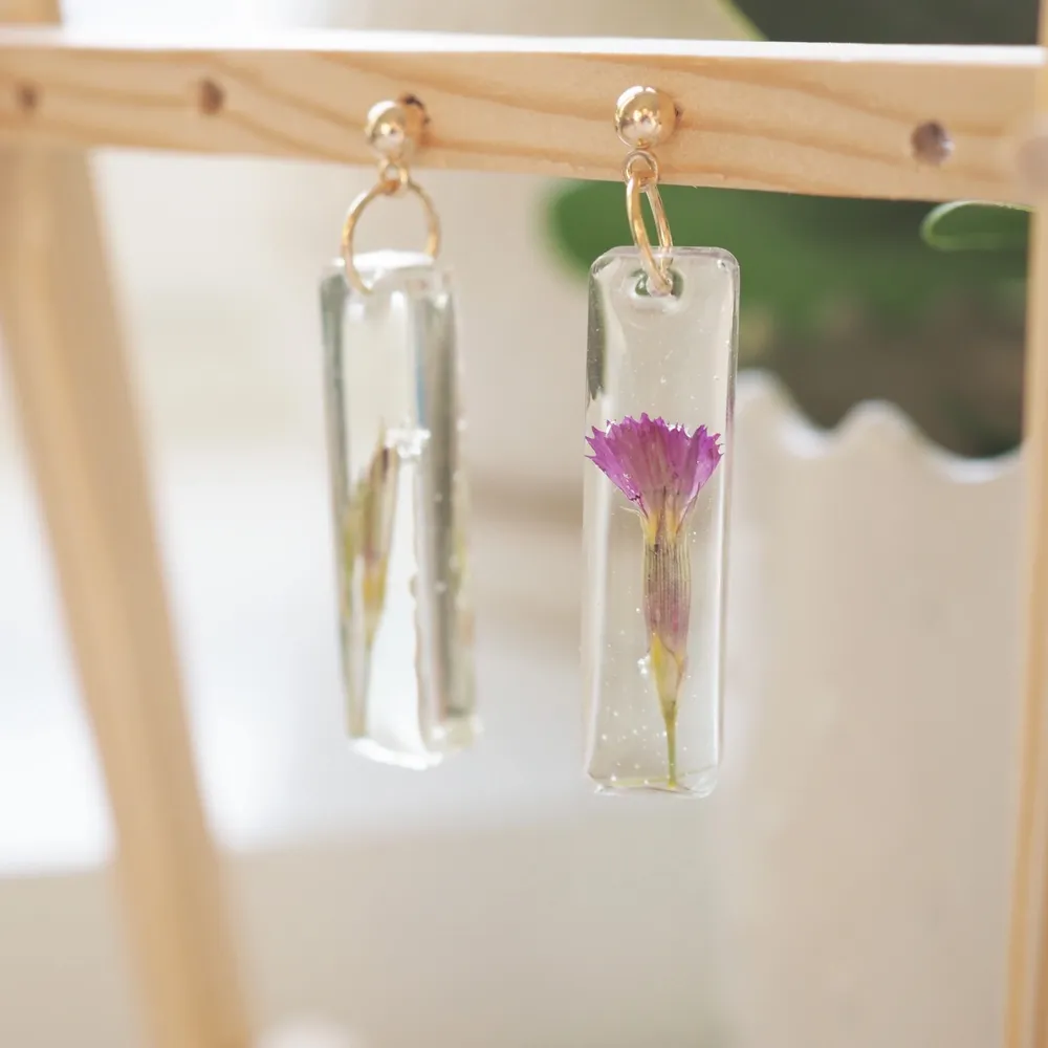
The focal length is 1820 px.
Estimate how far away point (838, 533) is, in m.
0.172
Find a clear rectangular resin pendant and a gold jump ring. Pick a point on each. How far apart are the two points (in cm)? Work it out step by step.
Clear rectangular resin pendant: pixel (658, 520), depth ~ 13.2 cm
Gold jump ring: pixel (641, 230), depth ~ 12.6 cm
Offset in the image plane ~ 2.0 cm
Depth offset = 13.2 - 12.6 = 0.6 cm
Straight-line distance = sqrt(offset in the image plane**2 + depth offset**2) = sqrt(2.0**2 + 0.6**2) = 2.1 cm
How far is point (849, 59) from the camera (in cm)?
12.3
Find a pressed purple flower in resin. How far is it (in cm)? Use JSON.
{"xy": [664, 530], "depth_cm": 13.3}
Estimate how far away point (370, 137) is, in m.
0.135
